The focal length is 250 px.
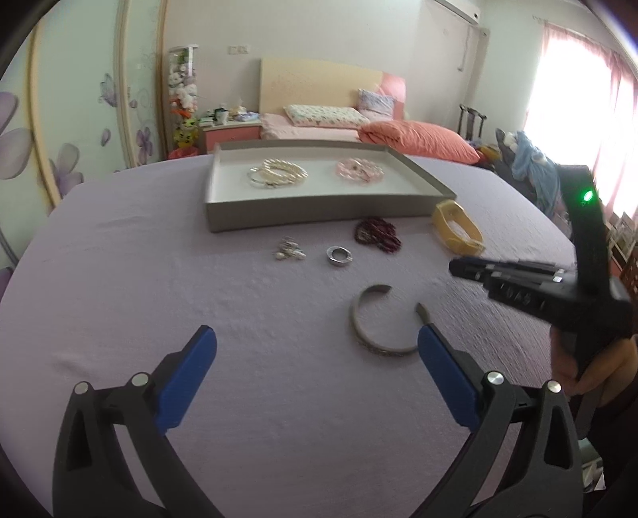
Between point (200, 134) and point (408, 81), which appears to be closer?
point (200, 134)

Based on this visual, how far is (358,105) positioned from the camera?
2.010m

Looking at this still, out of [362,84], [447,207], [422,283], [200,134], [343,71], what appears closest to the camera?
[422,283]

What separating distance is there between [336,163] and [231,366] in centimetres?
35.8

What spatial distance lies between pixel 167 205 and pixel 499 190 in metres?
0.711

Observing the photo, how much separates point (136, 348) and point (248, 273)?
0.114 meters

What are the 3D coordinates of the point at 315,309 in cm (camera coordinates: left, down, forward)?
(0.2, 3.8, 18.6)

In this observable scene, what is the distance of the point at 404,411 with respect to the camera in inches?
5.17

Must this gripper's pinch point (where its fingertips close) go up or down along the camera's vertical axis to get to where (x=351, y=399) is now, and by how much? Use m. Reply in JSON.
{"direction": "down", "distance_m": 0.054}

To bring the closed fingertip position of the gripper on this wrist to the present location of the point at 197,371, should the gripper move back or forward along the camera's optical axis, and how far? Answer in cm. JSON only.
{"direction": "back", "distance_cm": 4.7}

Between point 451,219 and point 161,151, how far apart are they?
2.213 meters

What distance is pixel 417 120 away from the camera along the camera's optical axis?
7.795ft

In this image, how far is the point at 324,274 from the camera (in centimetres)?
21.3

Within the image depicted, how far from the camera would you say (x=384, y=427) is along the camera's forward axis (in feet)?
0.404

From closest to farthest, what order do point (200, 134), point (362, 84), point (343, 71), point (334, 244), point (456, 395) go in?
1. point (456, 395)
2. point (334, 244)
3. point (200, 134)
4. point (343, 71)
5. point (362, 84)

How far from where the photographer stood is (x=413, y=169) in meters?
0.385

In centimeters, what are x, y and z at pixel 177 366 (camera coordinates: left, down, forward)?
(5.1, 3.9, 7.2)

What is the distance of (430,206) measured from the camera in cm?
30.0

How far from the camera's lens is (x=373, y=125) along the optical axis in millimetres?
1425

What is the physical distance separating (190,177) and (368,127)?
4.882ft

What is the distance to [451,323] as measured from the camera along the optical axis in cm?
18.7

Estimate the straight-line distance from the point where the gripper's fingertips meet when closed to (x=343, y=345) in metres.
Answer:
0.047

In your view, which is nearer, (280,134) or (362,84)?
(280,134)

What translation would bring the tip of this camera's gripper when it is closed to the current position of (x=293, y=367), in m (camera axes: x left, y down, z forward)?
(0.016, 0.035, 0.019)

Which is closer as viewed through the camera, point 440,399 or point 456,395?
point 456,395

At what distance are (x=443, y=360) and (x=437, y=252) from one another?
7.91 inches

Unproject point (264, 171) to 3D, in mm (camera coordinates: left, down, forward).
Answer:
(78, -128, 335)
